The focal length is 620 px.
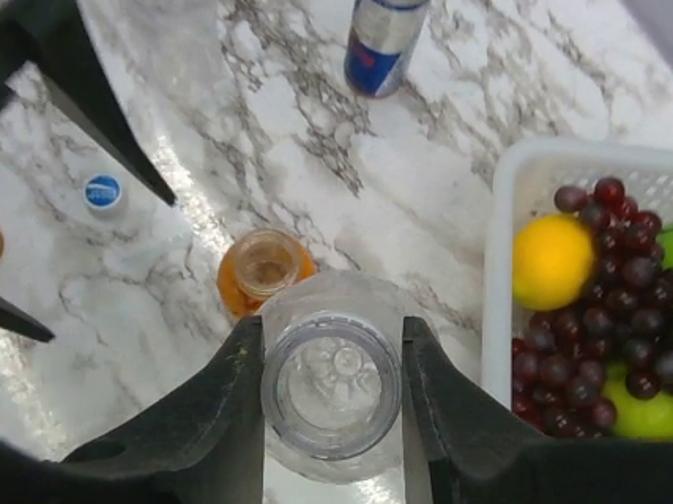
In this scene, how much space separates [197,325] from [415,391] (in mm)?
375

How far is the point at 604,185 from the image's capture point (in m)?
0.416

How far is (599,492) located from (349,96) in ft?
1.671

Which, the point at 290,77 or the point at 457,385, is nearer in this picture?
the point at 457,385

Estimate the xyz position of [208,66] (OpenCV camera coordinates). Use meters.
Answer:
(-0.104, -0.152, 0.511)

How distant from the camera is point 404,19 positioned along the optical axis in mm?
418

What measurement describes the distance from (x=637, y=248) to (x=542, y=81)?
21.1cm

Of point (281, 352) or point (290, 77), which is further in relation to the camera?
point (290, 77)

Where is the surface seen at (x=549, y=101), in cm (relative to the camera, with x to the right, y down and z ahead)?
(18.9, -13.3, 53.9)

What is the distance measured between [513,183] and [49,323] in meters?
0.335

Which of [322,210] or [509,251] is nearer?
[509,251]

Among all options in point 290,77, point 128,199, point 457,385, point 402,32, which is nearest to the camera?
point 457,385

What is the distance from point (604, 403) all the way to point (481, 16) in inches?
14.08

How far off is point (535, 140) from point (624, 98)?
0.668 ft

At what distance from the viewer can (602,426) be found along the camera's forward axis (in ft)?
1.273

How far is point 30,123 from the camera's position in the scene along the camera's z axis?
19.21 inches

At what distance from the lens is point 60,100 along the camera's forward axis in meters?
0.275

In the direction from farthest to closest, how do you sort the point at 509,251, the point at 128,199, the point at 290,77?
the point at 290,77 → the point at 128,199 → the point at 509,251

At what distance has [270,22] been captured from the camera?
53.4 cm

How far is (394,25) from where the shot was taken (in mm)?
424

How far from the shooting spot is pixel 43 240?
18.21 inches

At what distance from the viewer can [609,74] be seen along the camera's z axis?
0.553m

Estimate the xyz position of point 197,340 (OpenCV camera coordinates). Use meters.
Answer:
(-0.100, 0.064, 0.451)
